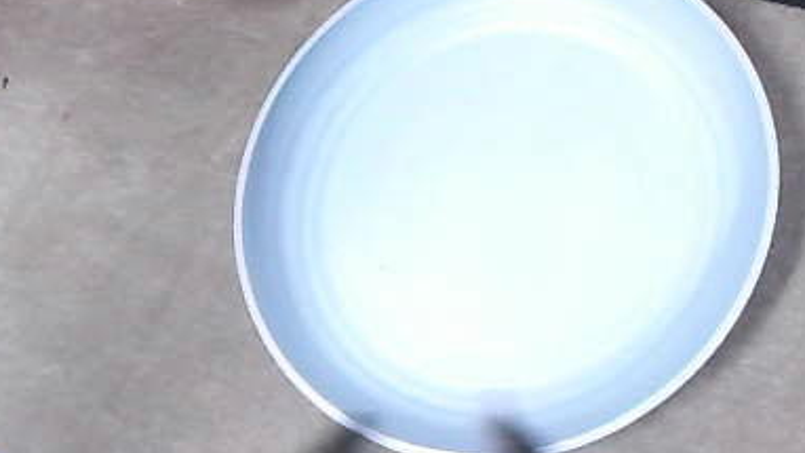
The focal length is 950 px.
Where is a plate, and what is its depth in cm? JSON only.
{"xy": [508, 184], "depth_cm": 36.5}
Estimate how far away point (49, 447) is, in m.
0.39
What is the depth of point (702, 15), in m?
0.34
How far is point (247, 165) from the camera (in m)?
0.37
